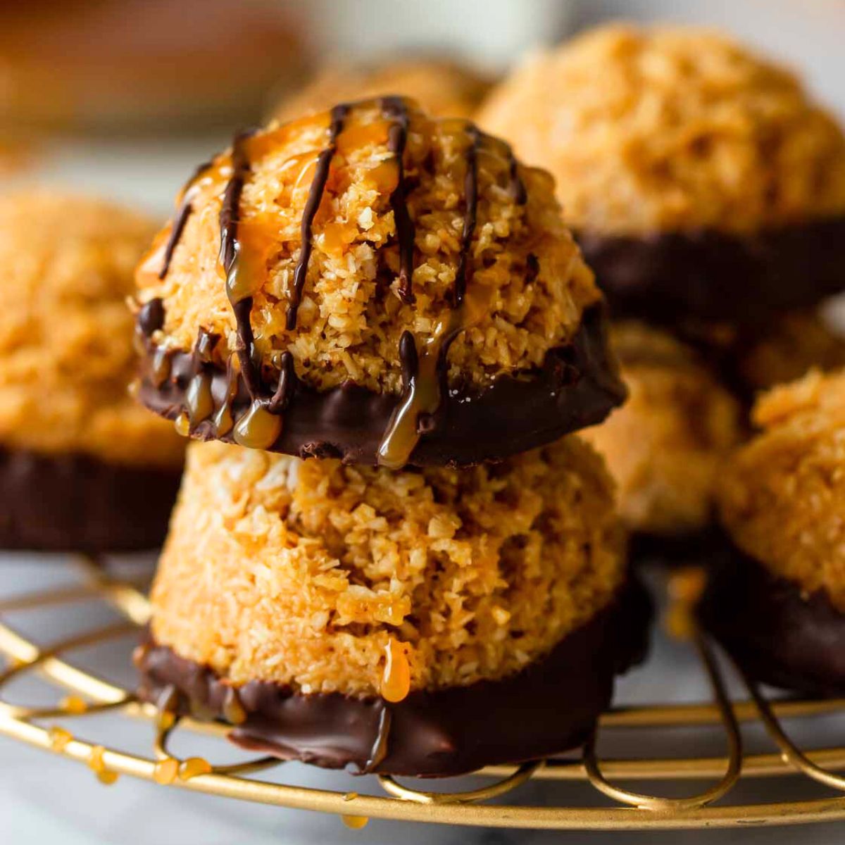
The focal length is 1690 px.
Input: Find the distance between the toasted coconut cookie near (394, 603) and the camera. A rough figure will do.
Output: 16 cm
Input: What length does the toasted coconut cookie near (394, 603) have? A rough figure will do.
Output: 5 cm
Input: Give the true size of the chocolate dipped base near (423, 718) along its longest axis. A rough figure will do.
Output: 5 cm
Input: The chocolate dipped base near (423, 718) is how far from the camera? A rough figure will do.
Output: 16 cm
